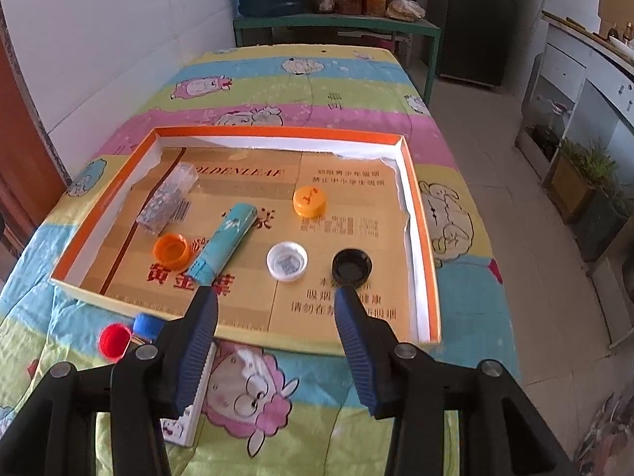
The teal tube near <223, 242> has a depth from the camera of 241 mm.
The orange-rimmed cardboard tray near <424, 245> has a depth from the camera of 211 mm.
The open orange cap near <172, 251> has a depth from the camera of 249 mm.
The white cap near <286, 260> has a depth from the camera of 234 mm.
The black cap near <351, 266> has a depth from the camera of 224 mm.
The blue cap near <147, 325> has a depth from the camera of 182 mm.
